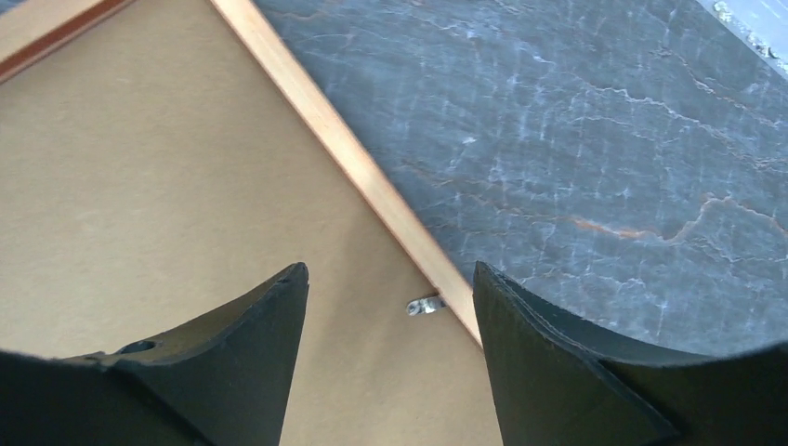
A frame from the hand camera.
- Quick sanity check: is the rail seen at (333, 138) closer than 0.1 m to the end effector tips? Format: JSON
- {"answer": true}
